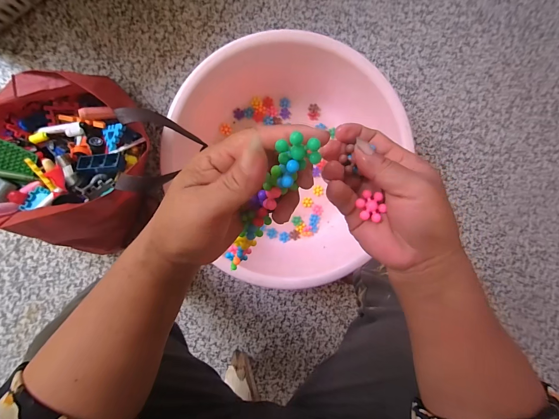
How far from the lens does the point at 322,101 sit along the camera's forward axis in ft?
2.401

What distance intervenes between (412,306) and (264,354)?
23.70 inches

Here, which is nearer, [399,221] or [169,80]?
[399,221]

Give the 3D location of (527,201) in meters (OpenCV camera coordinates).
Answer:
(0.714, -0.022, 0.807)

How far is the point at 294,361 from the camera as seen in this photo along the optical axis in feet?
2.447

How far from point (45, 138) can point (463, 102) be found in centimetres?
96.1

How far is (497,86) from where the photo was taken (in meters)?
0.780

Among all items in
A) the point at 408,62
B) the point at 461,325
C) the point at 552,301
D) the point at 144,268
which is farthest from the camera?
the point at 552,301

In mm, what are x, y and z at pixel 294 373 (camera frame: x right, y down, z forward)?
(40, 440, 748)

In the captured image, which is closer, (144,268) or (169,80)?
(144,268)

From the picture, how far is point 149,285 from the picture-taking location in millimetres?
197

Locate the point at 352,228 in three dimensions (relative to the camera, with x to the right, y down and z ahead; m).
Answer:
(0.062, 0.016, 0.237)

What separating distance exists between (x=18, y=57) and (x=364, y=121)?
2.734ft

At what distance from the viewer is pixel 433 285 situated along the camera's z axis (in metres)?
0.220

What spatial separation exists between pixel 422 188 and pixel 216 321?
0.658m

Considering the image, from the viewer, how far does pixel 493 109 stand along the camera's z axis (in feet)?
2.558

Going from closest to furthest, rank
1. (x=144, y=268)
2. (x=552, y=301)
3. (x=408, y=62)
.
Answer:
1. (x=144, y=268)
2. (x=408, y=62)
3. (x=552, y=301)

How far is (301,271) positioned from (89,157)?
512 millimetres

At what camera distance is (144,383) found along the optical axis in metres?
0.226

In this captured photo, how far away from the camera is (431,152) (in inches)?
29.15

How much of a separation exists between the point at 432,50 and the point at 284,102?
0.431m

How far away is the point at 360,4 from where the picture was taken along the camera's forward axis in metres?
0.716

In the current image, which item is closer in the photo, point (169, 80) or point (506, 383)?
point (506, 383)
